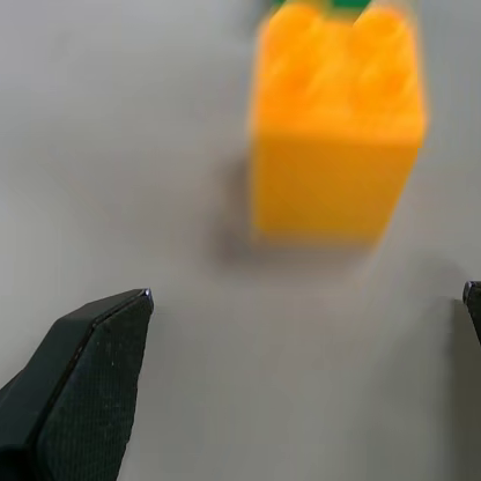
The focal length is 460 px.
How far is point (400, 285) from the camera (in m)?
0.112
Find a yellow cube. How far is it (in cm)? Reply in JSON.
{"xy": [338, 121], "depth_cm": 8.6}
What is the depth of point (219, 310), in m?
0.108
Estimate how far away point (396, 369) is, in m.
0.103
